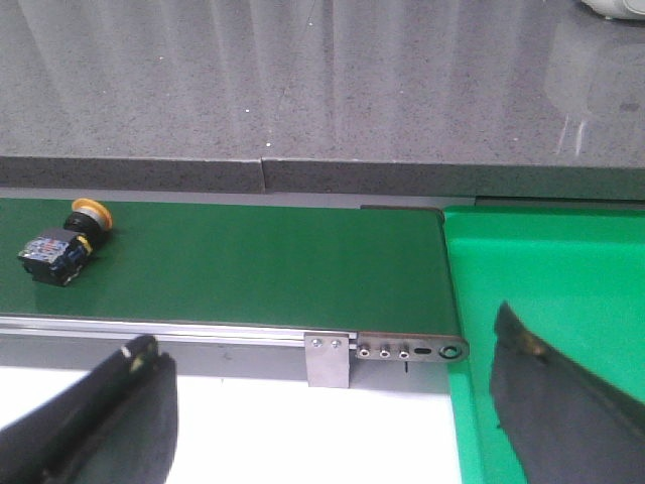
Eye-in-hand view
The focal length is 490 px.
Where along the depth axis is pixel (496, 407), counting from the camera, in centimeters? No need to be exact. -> About 11 cm from the camera.
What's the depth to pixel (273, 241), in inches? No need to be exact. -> I'd estimate 17 in.
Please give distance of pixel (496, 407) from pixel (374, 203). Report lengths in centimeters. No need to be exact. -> Roughly 42 cm.
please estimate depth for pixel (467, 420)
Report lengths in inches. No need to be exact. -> Estimated at 14 in.
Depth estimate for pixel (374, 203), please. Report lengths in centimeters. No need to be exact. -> It's about 53 cm away.
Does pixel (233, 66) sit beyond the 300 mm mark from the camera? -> yes
